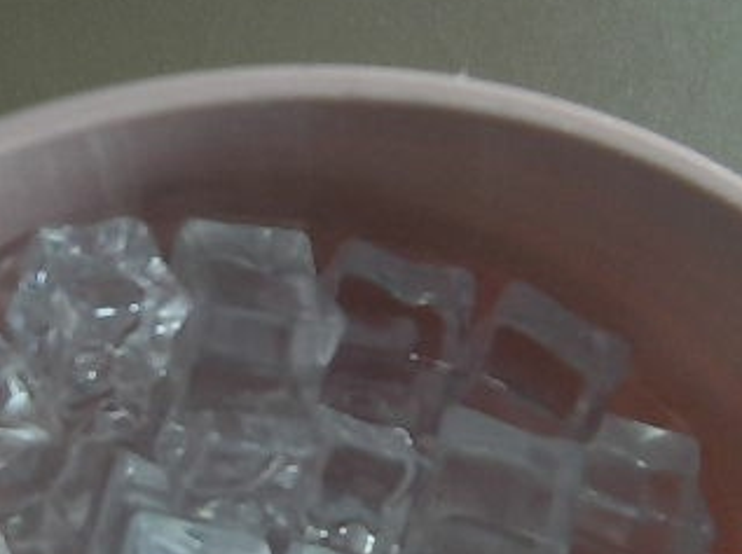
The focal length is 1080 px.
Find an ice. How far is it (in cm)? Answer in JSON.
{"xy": [408, 309], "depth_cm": 16.9}
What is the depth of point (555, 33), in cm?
21.2
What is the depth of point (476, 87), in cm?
11.7
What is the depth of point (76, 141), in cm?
11.5
